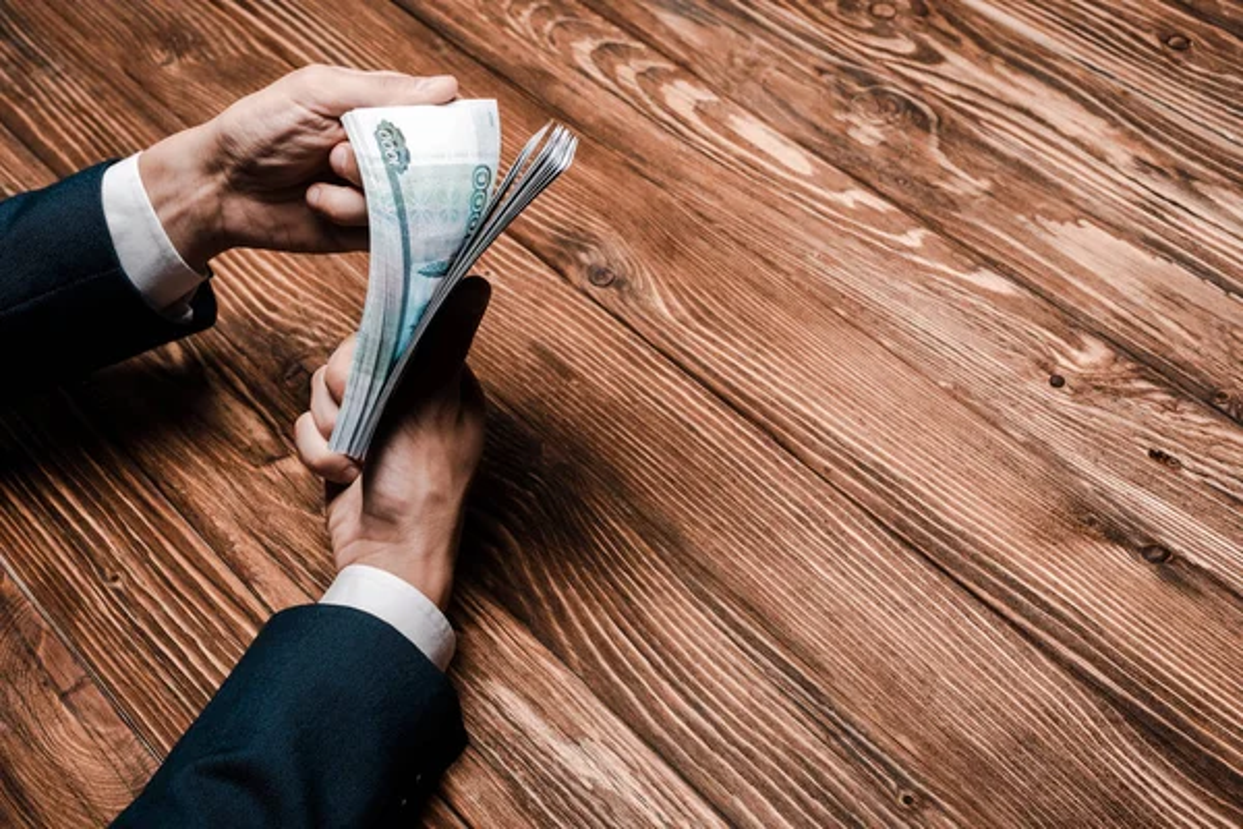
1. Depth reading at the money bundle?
709 mm
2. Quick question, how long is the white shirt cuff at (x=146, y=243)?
73 mm
